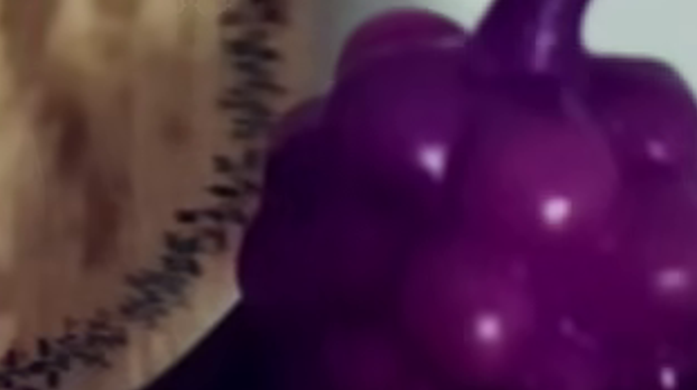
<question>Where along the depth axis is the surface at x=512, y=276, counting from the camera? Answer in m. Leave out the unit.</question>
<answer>0.090</answer>
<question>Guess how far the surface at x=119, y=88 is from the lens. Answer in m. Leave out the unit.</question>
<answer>0.295</answer>
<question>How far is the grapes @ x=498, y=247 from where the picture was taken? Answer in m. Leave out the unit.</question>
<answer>0.090</answer>
